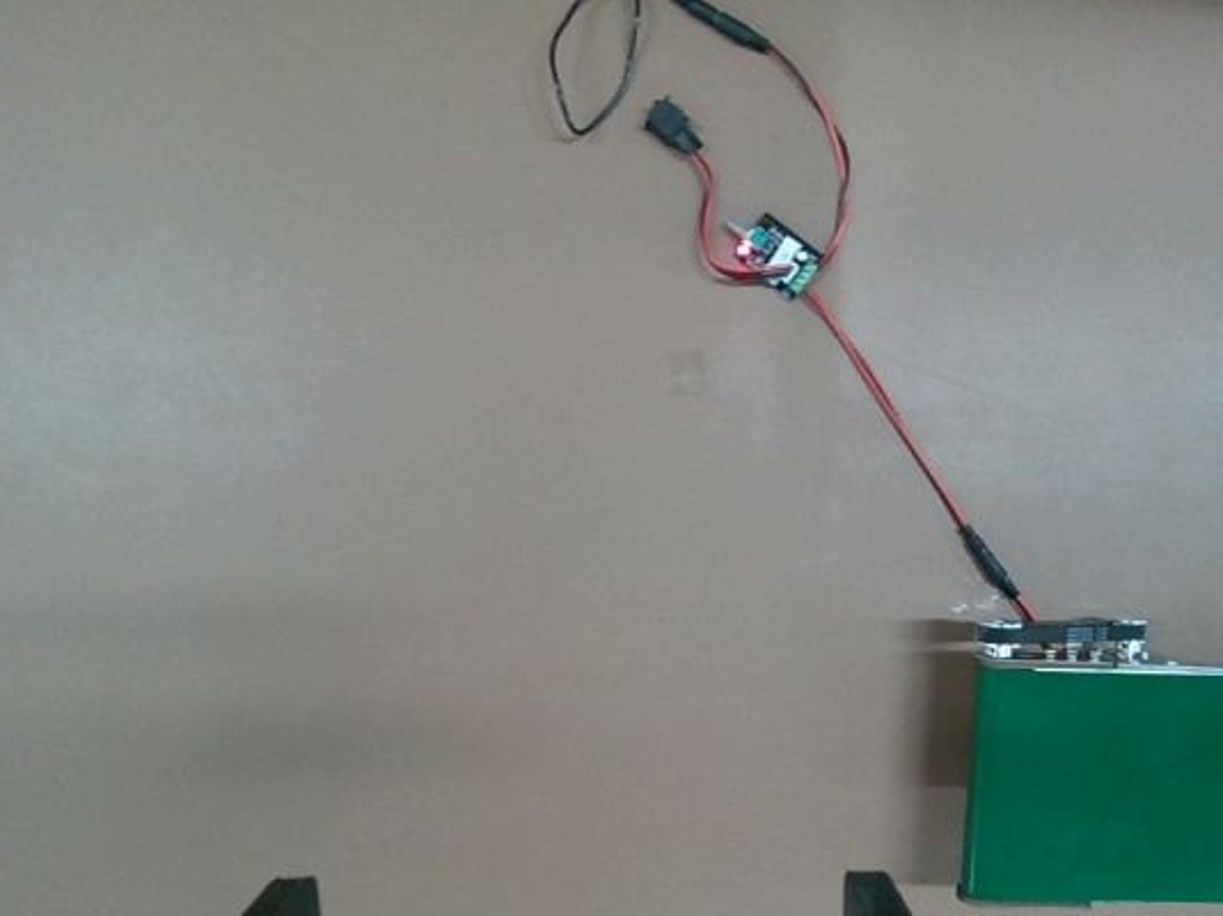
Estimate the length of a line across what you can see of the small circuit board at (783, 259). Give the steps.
Real span ≈ 6.0 cm
Opposite edges: (738, 223), (809, 280)
Span in pixels = √((809 − 738)² + (280 − 223)²) = 91 px
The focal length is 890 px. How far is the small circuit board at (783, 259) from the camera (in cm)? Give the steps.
Distance from the camera = focal length × real span / span in pixels = 890 × 6.0 / 91 = 58.7 cm
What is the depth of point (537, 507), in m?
0.59
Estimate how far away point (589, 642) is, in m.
0.60
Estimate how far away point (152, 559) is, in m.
0.58
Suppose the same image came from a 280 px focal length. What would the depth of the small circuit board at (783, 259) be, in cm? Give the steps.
Distance from the camera = focal length × real span / span in pixels = 280 × 6.0 / 91 = 18.5 cm
